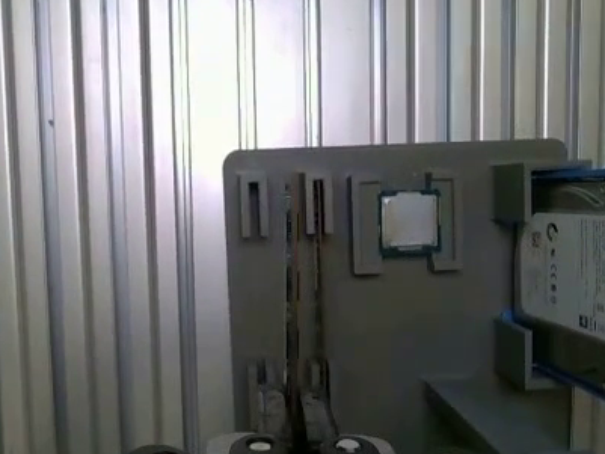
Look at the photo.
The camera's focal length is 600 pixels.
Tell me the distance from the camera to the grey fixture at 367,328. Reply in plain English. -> 358 mm, roughly.
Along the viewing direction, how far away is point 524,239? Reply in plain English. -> Estimated at 351 mm.
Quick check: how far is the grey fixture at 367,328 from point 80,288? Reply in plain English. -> Roughly 173 mm.
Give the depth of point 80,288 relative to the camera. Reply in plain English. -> Looks like 344 mm.
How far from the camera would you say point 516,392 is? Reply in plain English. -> 373 mm, roughly.
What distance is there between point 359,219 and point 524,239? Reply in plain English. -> About 94 mm apart.
